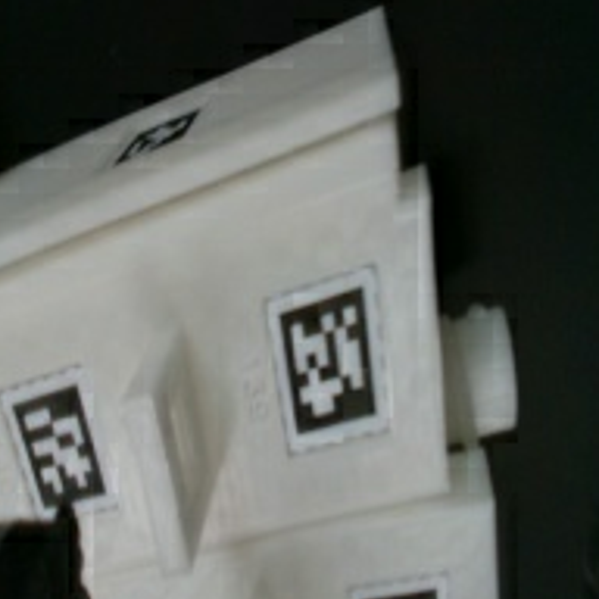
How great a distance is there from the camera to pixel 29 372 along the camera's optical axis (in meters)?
0.131

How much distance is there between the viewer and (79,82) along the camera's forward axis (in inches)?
6.20

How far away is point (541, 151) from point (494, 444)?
61 mm

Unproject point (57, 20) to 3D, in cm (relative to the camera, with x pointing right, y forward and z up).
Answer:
(-7.5, 15.3, 4.9)

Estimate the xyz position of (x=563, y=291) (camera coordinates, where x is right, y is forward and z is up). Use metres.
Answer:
(0.086, 0.161, 0.001)

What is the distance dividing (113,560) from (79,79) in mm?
85

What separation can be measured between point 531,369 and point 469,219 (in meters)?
0.039

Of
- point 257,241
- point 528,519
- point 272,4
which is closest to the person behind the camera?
point 257,241

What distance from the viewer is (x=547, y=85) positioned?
0.146 metres

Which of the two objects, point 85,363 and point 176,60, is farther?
point 176,60

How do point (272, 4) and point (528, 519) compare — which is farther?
point (528, 519)

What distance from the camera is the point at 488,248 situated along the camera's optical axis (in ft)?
0.524

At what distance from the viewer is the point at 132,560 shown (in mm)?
145

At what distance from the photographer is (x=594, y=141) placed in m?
0.149

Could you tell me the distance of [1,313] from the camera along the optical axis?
12.7 centimetres

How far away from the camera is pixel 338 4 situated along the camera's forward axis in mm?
145

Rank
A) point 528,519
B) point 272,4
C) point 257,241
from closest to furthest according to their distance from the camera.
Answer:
point 257,241
point 272,4
point 528,519

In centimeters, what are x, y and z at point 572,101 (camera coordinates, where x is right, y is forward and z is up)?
(8.1, 14.7, 3.3)

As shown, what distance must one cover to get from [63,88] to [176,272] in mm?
69

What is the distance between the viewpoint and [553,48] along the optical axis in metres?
0.143

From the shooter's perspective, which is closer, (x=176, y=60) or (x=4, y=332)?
(x=4, y=332)

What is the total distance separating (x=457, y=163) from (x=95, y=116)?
0.116m
